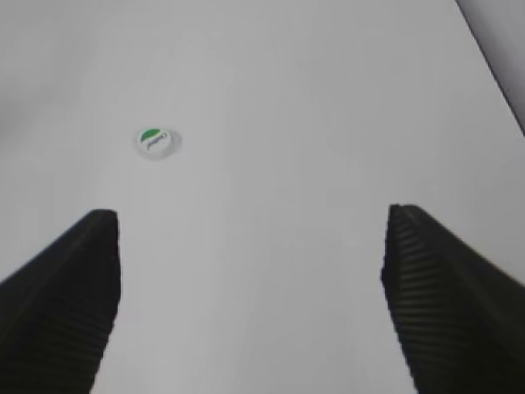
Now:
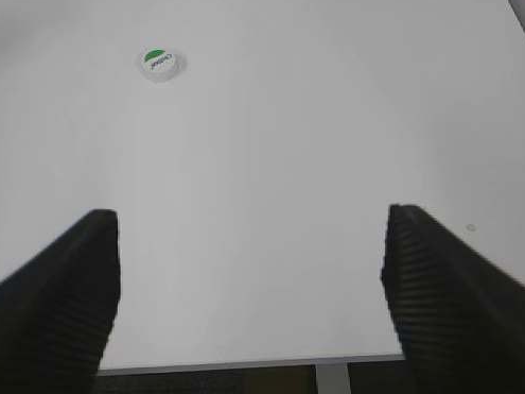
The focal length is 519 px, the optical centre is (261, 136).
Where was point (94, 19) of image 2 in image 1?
[92, 98]
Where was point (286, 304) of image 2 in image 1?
[281, 392]
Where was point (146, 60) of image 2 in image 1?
[142, 139]
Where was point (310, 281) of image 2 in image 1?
[304, 367]
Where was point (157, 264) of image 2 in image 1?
[154, 353]
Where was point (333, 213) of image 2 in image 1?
[325, 295]
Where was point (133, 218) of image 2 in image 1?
[130, 304]
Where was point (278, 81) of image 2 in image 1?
[270, 157]
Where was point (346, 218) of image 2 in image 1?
[338, 299]
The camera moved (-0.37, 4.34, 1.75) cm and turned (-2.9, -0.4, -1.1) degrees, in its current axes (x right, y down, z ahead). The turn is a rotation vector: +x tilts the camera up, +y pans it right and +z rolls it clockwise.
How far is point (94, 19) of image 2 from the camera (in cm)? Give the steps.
Match in image 1: (92, 98)
Lens distortion: small
Corrected for the turn = (92, 98) rotated by (2.9, 0.4, 1.1) degrees = (96, 68)
Shift in y = 68 - 19 = 49 px
Pixels from centre = 68 - 136 = -68 px
Depth = (focal length × move down - pixels from centre × move ahead) / shift = (519 × 4.34 - (-68) × 1.75) / 49 = (2252.46 - (-119)) / 49 = 2371.46 / 49 = 48.4 cm
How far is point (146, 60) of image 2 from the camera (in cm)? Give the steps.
Match in image 1: (142, 139)
Lens distortion: small
Corrected for the turn = (142, 139) rotated by (2.9, 0.4, 1.1) degrees = (146, 110)
Shift in y = 110 - 60 = 50 px
Pixels from centre = 110 - 136 = -26 px
Depth = (focal length × move down - pixels from centre × move ahead) / shift = (519 × 4.34 - (-26) × 1.75) / 50 = (2252.46 - (-45.5)) / 50 = 2297.96 / 50 = 46.0 cm
